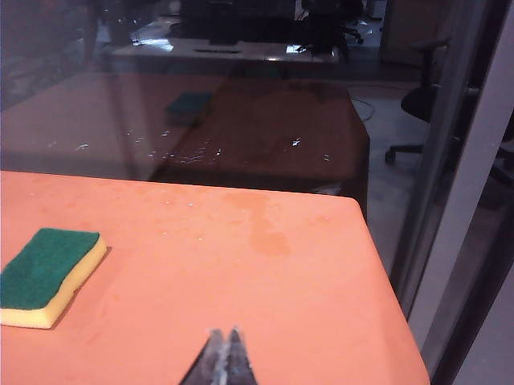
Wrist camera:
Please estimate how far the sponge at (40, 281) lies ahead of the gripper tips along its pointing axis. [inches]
Still 6.9 in.

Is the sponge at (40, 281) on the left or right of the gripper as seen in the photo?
Left, no doubt.

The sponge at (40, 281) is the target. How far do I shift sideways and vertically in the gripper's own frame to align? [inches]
Move the gripper 7.7 in to the left and 6.4 in down.

